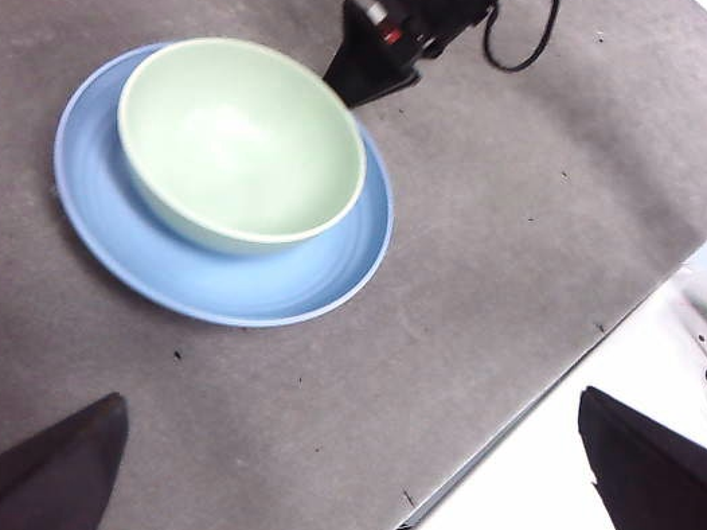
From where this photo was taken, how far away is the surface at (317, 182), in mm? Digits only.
419
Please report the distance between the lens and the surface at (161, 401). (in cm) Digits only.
34.1
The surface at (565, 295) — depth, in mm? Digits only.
488
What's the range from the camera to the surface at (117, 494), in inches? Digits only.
12.2
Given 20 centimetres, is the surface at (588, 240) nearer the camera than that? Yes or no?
No.
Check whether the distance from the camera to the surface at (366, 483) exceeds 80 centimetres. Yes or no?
No.
